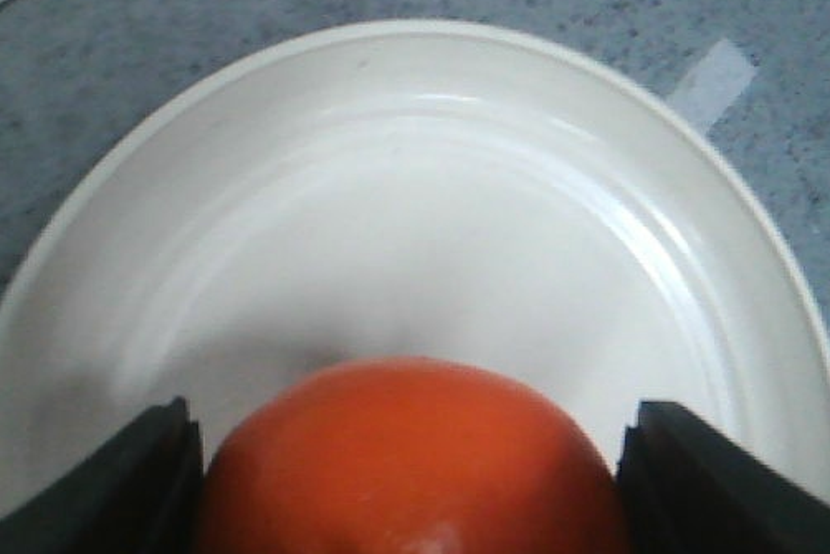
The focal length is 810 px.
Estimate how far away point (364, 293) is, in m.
0.195
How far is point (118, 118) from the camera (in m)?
0.185
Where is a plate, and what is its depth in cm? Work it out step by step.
Location: (455, 191)
Edges: (8, 290), (793, 261)
Size in pixels = √((793 − 8)² + (290 − 261)²) = 786 px
Physical size ≈ 18.0 cm
Distance = focal length × physical size ÷ size in pixels = 810 × 18.0 ÷ 786 = 18.5 cm
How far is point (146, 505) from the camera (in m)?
0.095
